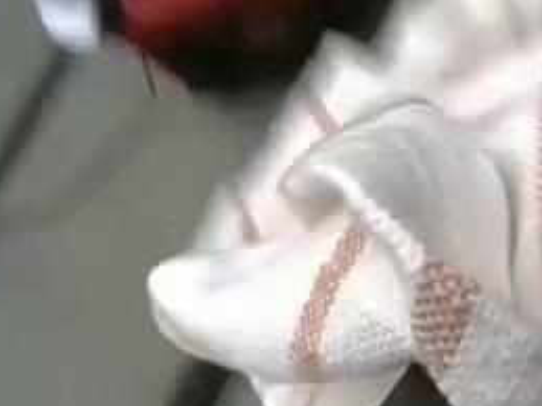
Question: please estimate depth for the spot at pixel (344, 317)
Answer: ~9.4 cm.

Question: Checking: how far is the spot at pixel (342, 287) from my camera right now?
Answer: ~9.6 cm.

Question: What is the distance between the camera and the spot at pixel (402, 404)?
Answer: ~7.5 cm.

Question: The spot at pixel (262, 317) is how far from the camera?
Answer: ~10.6 cm.

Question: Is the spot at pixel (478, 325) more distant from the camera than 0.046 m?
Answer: Yes.

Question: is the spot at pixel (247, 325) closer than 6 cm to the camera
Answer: No.

